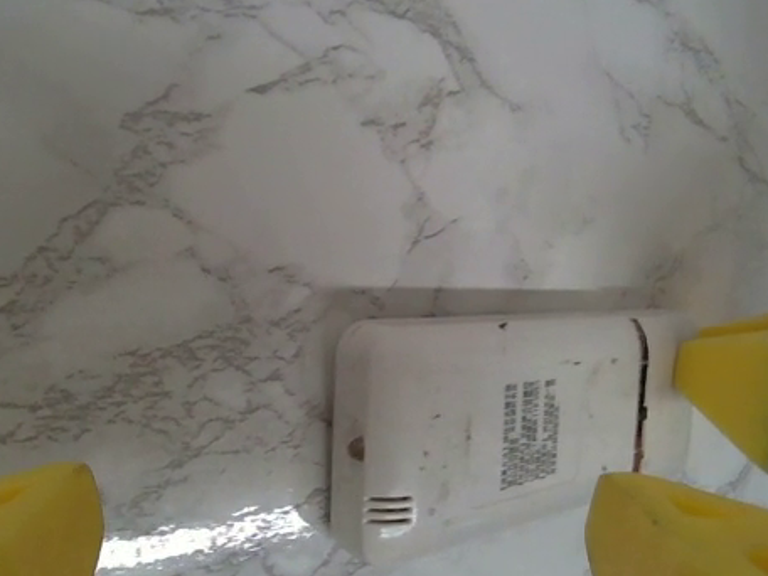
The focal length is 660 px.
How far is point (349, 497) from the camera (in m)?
0.141
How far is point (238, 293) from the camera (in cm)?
13.5
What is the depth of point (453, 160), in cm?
16.6
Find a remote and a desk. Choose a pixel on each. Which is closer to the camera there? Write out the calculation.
Remote: pixel (501, 432), depth ≈ 15.4 cm
Desk: pixel (140, 98), depth ≈ 12.1 cm
Compare the depths: 12.1 < 15.4
Answer: desk
